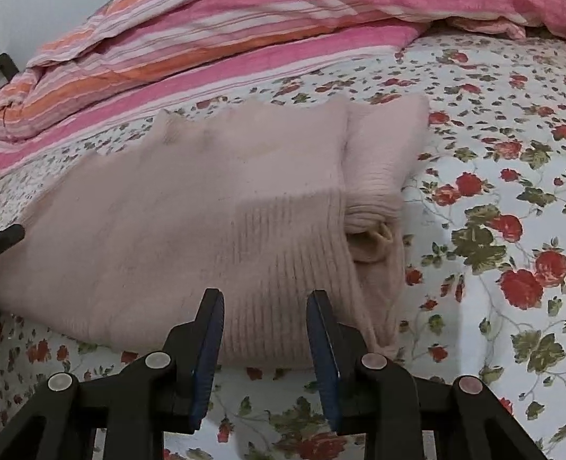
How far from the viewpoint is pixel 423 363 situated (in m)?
0.12

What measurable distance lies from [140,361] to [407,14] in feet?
1.52

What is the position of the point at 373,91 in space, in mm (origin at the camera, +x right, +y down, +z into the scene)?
(93, -138, 300)

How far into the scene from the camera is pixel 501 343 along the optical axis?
0.11 m

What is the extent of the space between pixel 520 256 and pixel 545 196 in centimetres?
5.2

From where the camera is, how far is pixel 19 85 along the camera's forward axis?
603mm

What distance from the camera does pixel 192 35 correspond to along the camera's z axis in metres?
0.42

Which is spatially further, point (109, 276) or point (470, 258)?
point (109, 276)

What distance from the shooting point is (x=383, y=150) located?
181 mm

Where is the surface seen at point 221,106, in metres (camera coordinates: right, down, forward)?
(-0.078, -0.159, 0.396)

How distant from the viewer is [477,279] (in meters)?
0.13

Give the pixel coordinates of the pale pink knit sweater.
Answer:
(204, 227)

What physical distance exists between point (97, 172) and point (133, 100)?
0.888ft

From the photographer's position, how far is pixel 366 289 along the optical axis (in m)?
0.14

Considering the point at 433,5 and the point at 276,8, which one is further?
the point at 276,8

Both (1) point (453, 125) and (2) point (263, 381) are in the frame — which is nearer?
(2) point (263, 381)

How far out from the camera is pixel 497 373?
0.11 metres

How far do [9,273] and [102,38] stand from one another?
446 mm
